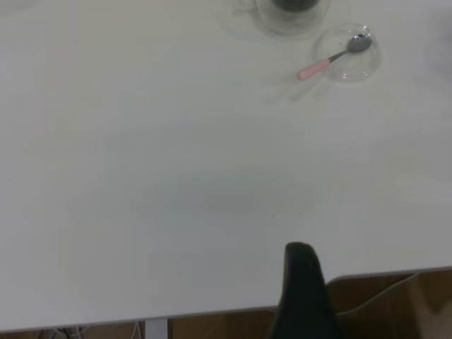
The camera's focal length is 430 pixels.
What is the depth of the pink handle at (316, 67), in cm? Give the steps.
Physical size ≈ 4.9 cm
Edges: (298, 77), (330, 61)
Apparent size = √((330 − 298)² + (77 − 61)²) = 36 px
Depth = focal length × physical size ÷ apparent size = 430 × 4.9 ÷ 36 = 58.5 cm
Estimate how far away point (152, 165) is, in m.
0.519
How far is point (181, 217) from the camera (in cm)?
48.9
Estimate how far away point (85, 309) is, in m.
0.449
